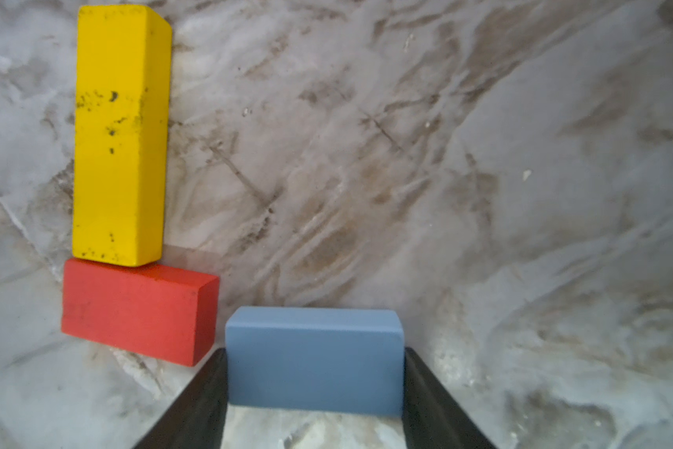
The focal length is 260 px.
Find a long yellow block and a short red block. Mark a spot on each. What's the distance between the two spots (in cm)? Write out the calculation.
Long yellow block: at (121, 132), depth: about 9.8 cm
Short red block: at (134, 312), depth: about 10.0 cm
Difference across the image: about 6.3 cm
Depth difference = 10.0 - 9.8 = 0.2 cm
Distance = sqrt(difference across the image^2 + depth difference^2) = sqrt(6.3^2 + 0.2^2) = 6.3 cm
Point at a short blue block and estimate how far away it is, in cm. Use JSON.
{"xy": [314, 361], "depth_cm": 8.7}
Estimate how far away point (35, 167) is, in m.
0.123
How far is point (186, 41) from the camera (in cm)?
10.7
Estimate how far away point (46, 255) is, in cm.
12.5
